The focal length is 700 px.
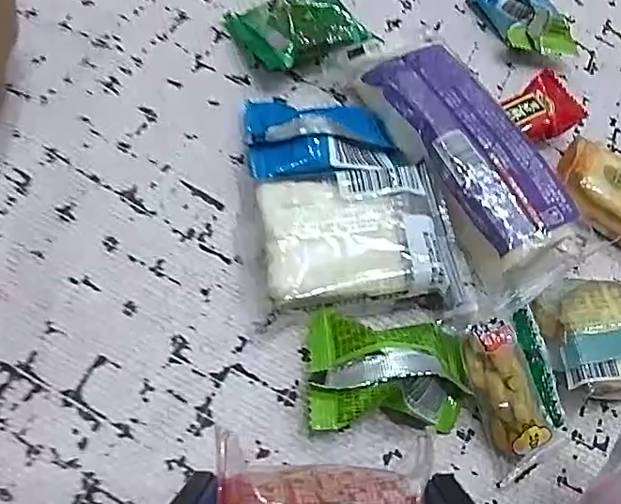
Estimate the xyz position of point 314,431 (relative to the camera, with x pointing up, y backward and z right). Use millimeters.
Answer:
(-60, -228, 1)

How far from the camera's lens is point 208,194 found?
28.3 cm

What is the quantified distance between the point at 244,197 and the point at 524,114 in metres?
0.138

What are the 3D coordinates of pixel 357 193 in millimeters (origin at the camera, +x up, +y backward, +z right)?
(23, -269, 18)

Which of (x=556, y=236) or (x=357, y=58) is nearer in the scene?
(x=556, y=236)

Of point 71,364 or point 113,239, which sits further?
point 113,239

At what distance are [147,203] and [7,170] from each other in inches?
2.40

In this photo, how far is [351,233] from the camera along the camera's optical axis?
262 mm

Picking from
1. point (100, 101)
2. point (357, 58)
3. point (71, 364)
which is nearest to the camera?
point (71, 364)

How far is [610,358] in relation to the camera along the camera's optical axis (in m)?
0.252

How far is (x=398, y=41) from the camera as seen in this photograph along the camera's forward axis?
34.8cm

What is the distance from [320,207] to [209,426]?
0.302 ft

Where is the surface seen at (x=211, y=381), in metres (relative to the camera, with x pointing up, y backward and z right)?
(-0.046, -0.243, -0.035)

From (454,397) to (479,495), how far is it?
0.122ft

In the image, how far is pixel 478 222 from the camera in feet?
0.898

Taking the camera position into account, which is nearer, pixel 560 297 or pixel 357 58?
pixel 560 297

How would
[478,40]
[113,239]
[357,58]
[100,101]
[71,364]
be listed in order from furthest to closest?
[478,40] > [357,58] > [100,101] > [113,239] > [71,364]

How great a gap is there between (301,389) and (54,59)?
7.31 inches

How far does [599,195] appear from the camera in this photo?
0.295 metres

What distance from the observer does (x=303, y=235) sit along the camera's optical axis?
260mm

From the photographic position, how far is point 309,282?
25.2cm

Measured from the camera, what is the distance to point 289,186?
273 millimetres

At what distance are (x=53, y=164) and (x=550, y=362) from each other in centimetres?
21.4
